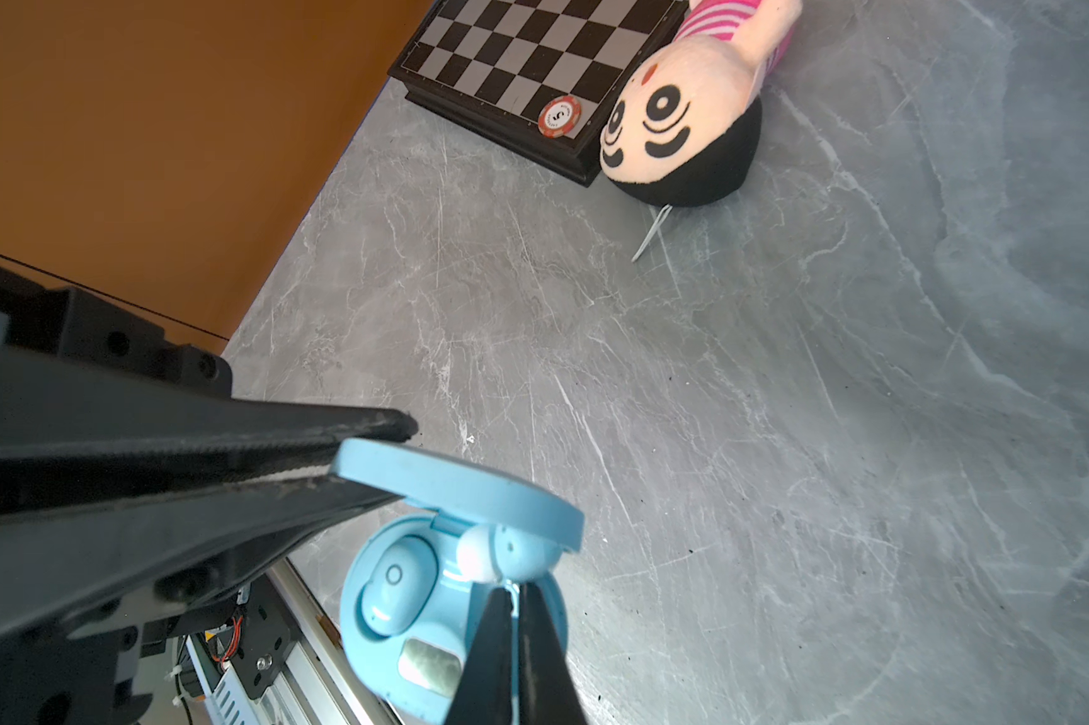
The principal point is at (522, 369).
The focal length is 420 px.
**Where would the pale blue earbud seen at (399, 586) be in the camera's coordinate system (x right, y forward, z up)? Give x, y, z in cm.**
(-2.7, 10.1, -5.0)

